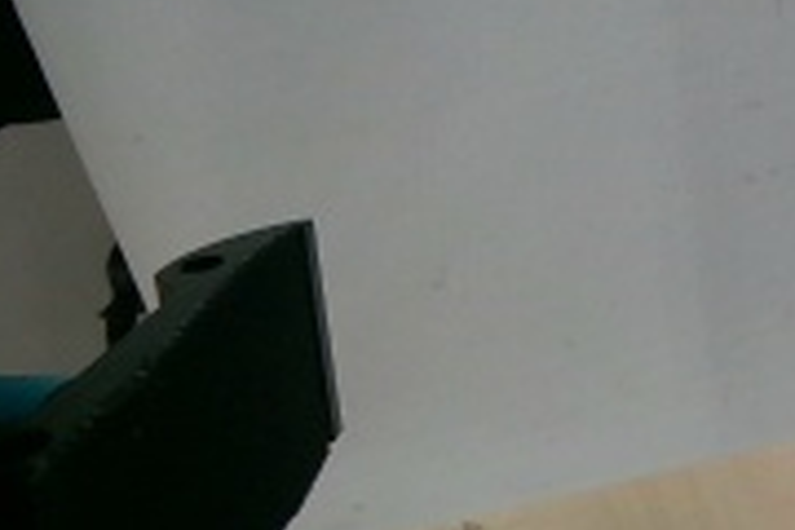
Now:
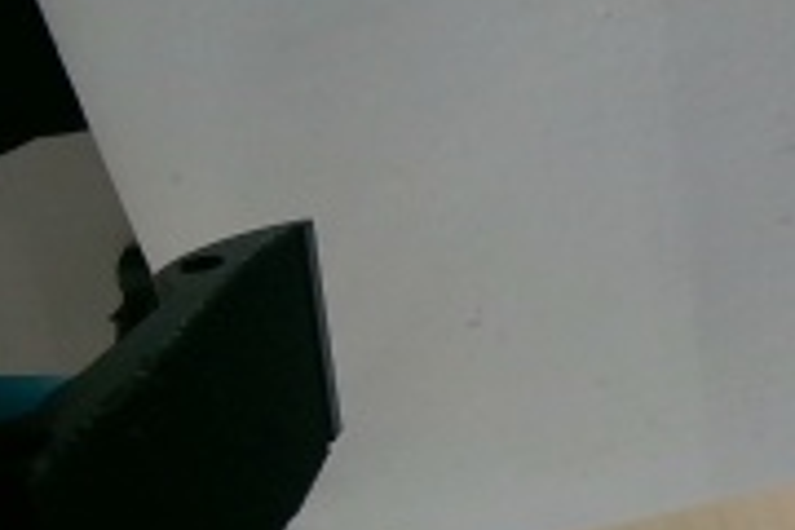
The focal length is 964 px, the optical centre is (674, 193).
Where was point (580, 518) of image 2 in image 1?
[551, 484]
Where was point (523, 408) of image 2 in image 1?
[490, 371]
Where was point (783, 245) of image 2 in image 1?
[747, 204]
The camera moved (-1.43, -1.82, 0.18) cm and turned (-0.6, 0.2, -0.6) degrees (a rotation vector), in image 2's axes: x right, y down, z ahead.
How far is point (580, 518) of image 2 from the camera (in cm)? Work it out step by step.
Match in image 1: (551, 484)
Lens distortion: small
Corrected for the turn = (551, 484) rotated by (0.6, -0.2, 0.6) degrees = (545, 472)
Disparity in y = 472 - 518 = -46 px
Pixels from centre = 472 - 193 = 279 px
Depth = (focal length * move down - pixels from centre * move ahead) / disparity = (964 * (-1.82) - 279 * 0.18) / (-46) = (-1754.48 - 50.22) / (-46) = -1804.7 / (-46) = 39.2 cm
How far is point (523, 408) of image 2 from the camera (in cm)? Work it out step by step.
Match in image 1: (490, 371)
Lens distortion: small
Corrected for the turn = (490, 371) rotated by (0.6, -0.2, 0.6) degrees = (485, 359)
Disparity in y = 359 - 408 = -49 px
Pixels from centre = 359 - 193 = 166 px
Depth = (focal length * move down - pixels from centre * move ahead) / disparity = (964 * (-1.82) - 166 * 0.18) / (-49) = (-1754.48 - 29.88) / (-49) = -1784.36 / (-49) = 36.4 cm
